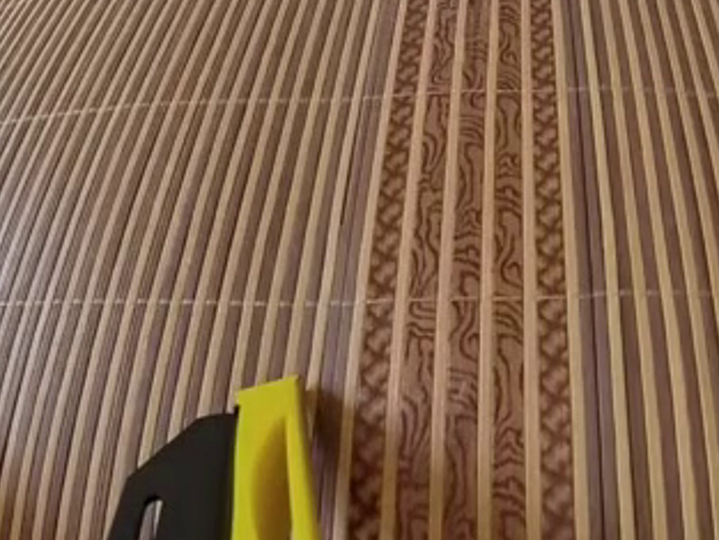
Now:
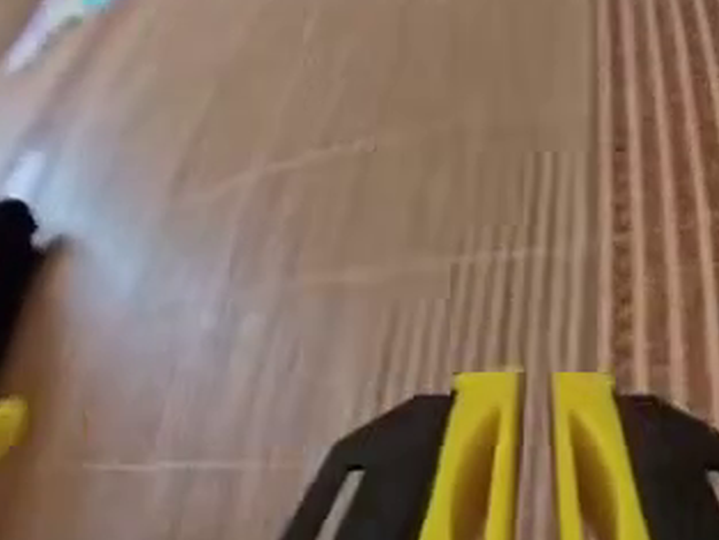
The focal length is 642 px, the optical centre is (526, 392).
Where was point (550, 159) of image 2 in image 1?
[301, 167]
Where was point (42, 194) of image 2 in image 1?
out of view
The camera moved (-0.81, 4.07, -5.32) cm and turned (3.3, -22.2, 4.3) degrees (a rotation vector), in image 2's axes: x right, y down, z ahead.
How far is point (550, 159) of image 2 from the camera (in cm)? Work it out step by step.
Match in image 1: (301, 167)
Lens distortion: too large to triangulate
Estimated depth ≈ 25.7 cm
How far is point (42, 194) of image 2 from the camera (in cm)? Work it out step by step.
Match in image 1: out of view, so can't triangulate
Estimated depth ≈ 46.3 cm
